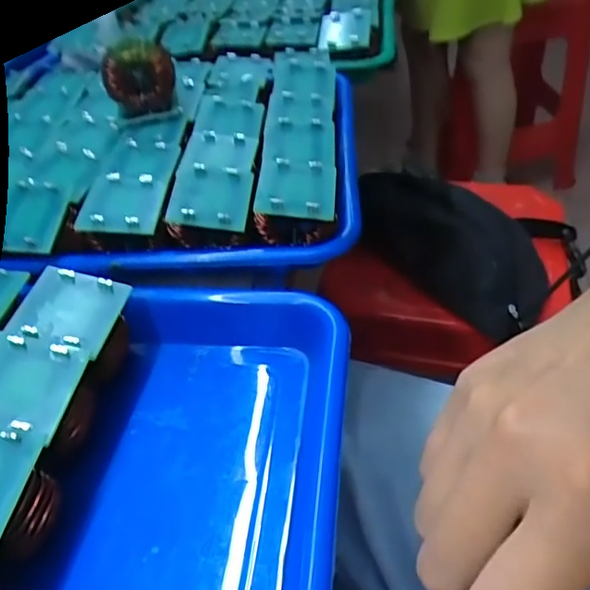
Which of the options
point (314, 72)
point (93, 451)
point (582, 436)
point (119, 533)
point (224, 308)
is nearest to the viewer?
point (582, 436)

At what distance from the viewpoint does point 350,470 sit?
415 mm

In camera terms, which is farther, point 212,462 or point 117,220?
point 117,220

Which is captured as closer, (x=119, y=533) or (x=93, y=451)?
(x=119, y=533)

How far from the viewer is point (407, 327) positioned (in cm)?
65.6

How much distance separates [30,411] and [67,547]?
57 mm

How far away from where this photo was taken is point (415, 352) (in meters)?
0.672

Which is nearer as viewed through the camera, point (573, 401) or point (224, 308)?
point (573, 401)

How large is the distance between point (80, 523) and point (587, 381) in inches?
8.00

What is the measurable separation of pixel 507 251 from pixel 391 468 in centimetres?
35.3

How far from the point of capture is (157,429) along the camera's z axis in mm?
272

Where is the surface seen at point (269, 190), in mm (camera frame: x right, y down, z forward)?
(-15, -60, 322)

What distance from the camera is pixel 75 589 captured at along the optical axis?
21.9 centimetres

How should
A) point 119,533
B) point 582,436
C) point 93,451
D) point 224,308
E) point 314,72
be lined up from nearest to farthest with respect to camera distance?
point 582,436
point 119,533
point 93,451
point 224,308
point 314,72

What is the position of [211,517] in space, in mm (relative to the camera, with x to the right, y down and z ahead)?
(-35, 93, 237)

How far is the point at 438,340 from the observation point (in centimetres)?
65.2

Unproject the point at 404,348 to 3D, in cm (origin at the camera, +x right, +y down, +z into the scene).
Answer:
(13.0, 6.4, 67.3)

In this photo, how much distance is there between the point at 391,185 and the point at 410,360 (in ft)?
0.704

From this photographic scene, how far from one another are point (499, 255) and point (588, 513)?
22.20 inches

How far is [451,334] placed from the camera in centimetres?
64.0

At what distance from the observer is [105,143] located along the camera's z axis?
41.4 cm

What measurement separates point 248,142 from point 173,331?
14.6 cm

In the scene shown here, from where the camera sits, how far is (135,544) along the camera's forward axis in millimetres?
232
